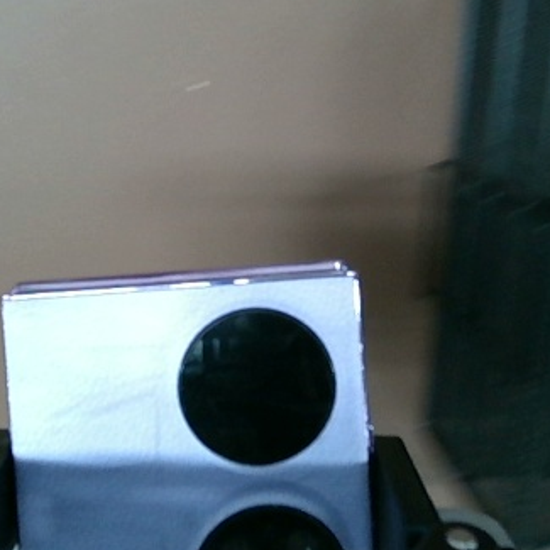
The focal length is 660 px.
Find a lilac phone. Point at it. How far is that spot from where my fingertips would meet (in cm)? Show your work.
Where the fingertips would meet: pixel (204, 457), depth ≈ 16.4 cm
Lilac phone: pixel (185, 386), depth ≈ 13.6 cm
Forward = object depth - fingertip depth = 13.6 - 16.4 = -2.8 cm
Right of the fingertips ≈ -0.2 cm
Down from the fingertips ≈ -2.5 cm
Total distance = sqrt(forward^2 + right^2 + down^2) = sqrt((-2.8)^2 + (-0.2)^2 + (-2.5)^2) = 3.8 cm
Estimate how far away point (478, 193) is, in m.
0.393
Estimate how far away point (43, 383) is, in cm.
13.6
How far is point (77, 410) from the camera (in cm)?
13.6
